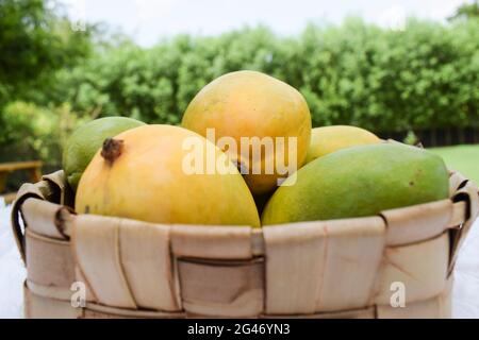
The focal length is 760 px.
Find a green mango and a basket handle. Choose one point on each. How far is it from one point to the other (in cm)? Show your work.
Green mango: at (360, 184), depth ~ 47.6 cm
Basket handle: at (21, 198), depth ~ 47.8 cm
Offset in the image plane ~ 21.4 cm
Depth offset = 47.8 - 47.6 = 0.2 cm
Total distance = sqrt(offset in the image plane**2 + depth offset**2) = sqrt(21.4**2 + 0.2**2) = 21.4 cm
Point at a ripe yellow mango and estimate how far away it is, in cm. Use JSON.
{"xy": [163, 181], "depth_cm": 44.9}
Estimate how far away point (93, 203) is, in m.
0.461
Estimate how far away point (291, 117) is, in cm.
55.1
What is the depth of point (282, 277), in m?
0.408
